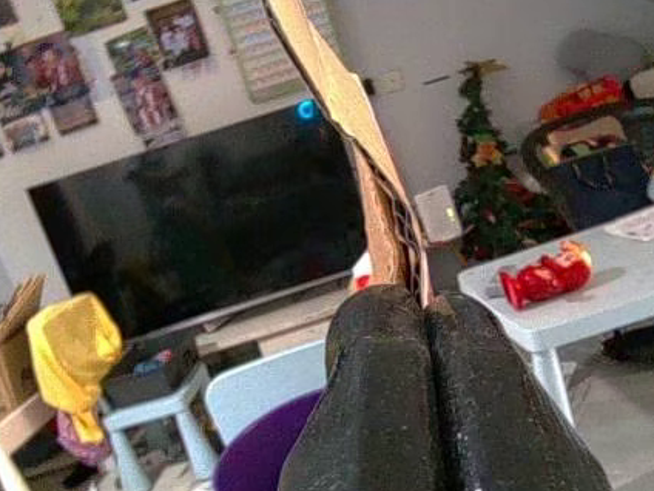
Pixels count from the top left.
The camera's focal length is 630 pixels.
[request] Is pixel <486, 363> at less than 20 centimeters from the camera? Write 1 for yes and 0 for no.
[reply] 1
[request] does pixel <537, 389> sit closer to the lens than pixel <224, 402> does
Write 1 for yes and 0 for no.
[reply] 1
[request] In three-dimensional space, how far apart are pixel <224, 402> and pixel <537, 389>, in cm?
[reply] approx 89.0 centimeters
